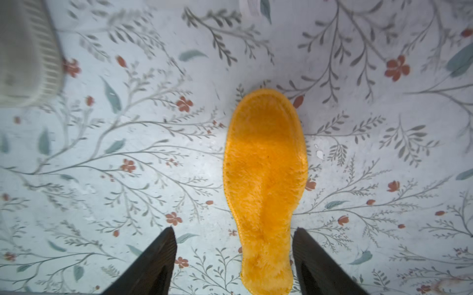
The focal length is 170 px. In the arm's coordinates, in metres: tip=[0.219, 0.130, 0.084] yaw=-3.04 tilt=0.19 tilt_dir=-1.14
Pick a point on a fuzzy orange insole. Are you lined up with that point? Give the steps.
Fuzzy orange insole: at (265, 162)
Going straight down, the gripper lands at: (239, 182)
Gap right in the image: about 0.023 m
Gap up in the image: about 0.018 m
Image right, in the arm's axes = (cos(yaw), sin(yaw)) = (cos(-3.04), sin(-3.04)) = (-0.995, -0.101)
Image up, in the arm's axes = (-sin(yaw), cos(yaw)) = (0.101, -0.995)
Move = gap right * image right + gap up * image up = 0.023 * (-0.995, -0.101) + 0.018 * (0.101, -0.995) = (-0.021, -0.020) m
New position = tip + move = (0.219, 0.130) + (-0.021, -0.020) = (0.198, 0.110) m
Distance to move = sqrt((-0.021)^2 + (-0.020)^2) = 0.029 m
Lined up (within 0.02 m)? 0.029 >= 0.02, so no
